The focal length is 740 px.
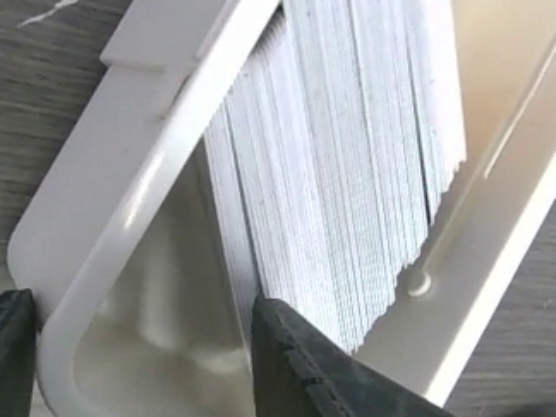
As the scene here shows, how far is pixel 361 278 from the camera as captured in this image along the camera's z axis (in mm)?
170

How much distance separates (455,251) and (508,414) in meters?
0.14

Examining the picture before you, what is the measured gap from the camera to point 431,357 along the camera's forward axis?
17.6 cm

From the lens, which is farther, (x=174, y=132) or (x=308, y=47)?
(x=308, y=47)

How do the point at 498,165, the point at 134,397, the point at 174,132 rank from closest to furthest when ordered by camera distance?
the point at 174,132 → the point at 134,397 → the point at 498,165

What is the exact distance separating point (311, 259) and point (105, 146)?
0.05 metres

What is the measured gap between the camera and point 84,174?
0.477 ft

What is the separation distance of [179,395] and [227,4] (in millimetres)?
82

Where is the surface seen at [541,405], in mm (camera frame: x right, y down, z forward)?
(103, 79, 313)

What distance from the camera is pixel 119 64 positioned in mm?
161

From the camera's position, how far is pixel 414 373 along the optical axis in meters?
0.18

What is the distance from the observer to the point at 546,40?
199 mm

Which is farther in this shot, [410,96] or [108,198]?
[410,96]

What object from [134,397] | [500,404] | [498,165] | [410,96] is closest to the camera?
[134,397]

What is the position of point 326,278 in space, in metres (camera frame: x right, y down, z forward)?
(0.010, 0.015, 0.165)

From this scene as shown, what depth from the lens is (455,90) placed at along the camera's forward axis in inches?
6.85

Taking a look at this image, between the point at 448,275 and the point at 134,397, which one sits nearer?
the point at 134,397

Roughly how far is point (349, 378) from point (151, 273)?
0.09m

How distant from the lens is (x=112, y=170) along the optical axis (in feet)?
0.44

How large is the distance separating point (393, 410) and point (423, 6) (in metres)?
0.10

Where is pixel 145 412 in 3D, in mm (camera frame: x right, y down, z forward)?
(-26, 40, 142)

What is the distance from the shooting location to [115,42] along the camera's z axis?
171 mm

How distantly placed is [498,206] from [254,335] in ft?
0.24
